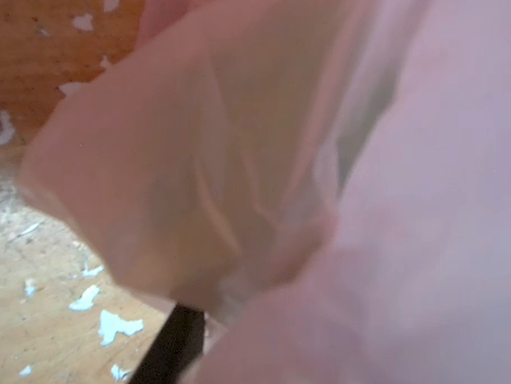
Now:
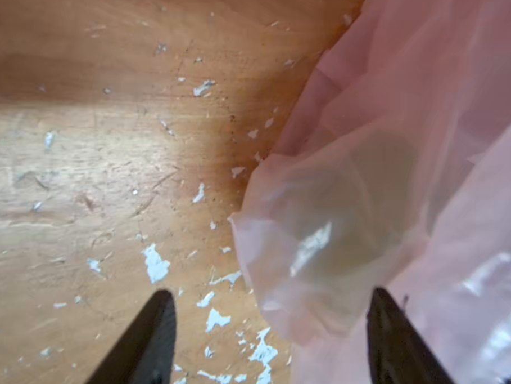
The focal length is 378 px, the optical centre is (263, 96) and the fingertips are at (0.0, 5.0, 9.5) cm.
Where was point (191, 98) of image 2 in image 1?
out of view
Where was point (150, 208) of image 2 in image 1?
out of view
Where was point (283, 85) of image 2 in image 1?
out of view
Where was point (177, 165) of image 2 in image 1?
out of view
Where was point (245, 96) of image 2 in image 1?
out of view
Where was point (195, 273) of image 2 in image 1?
[48, 259]
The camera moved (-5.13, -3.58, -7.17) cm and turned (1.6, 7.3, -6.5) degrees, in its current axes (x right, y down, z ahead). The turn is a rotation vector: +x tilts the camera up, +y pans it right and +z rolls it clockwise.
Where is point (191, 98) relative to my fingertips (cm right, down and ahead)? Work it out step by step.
Match in image 1: out of view, so can't triangulate
Depth ≈ 14.1 cm
Right of the camera = (x - centre x) · depth / focal length = (191 - 263) · 14.1 / 378 = -2.7 cm
Down from the camera = (y - centre y) · depth / focal length = (98 - 96) · 14.1 / 378 = 0.1 cm
Offset = (right, down, depth) - fingertips = (-2.7, 0.1, 14.1) - (0.0, 5.0, 9.5) = (-2.7, -4.9, 4.6) cm
Between the fingers? no
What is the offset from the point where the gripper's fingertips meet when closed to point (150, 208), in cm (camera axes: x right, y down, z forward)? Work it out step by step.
Match in image 1: out of view, so can't triangulate
Depth ≈ 14.8 cm
Right of the camera ≈ -4.4 cm
Down from the camera ≈ 4.1 cm
Offset = (right, down, depth) - fingertips = (-4.4, 4.1, 14.8) - (0.0, 5.0, 9.5) = (-4.4, -0.9, 5.3) cm
Between the fingers? no
